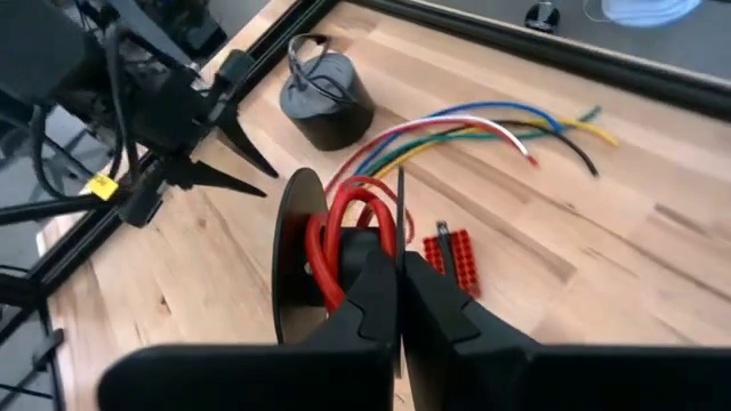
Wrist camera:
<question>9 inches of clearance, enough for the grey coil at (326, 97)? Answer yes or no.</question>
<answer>Yes.</answer>
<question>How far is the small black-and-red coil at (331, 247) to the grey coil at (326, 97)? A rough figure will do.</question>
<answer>Estimated: 35 centimetres.</answer>
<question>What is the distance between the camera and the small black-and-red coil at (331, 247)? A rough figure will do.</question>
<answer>Roughly 12 centimetres.</answer>
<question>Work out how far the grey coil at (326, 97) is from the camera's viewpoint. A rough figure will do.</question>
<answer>The camera is 44 centimetres from the grey coil at (326, 97).</answer>
